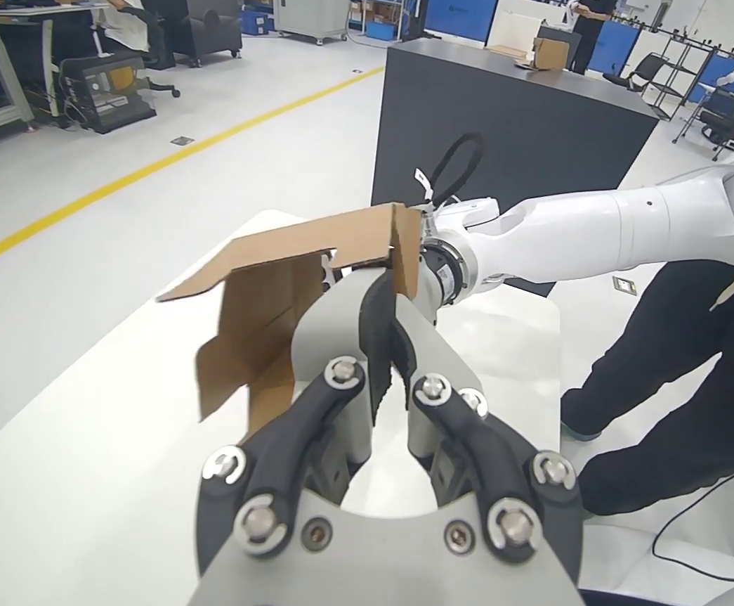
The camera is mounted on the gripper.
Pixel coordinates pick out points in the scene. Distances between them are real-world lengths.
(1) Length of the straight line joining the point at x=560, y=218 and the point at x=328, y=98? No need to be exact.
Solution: About 353 centimetres.
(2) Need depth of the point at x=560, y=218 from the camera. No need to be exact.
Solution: It's 31 centimetres away.
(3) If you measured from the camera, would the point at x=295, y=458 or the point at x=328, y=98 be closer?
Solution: The closer one is the point at x=295, y=458.
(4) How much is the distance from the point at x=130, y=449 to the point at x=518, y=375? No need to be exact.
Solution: approx 48 centimetres
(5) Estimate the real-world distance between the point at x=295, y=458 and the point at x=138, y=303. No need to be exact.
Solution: That's roughly 152 centimetres.
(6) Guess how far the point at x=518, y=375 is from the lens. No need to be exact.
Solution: I'd say 46 centimetres.
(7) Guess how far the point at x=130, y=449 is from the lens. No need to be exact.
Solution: Depth: 36 centimetres.
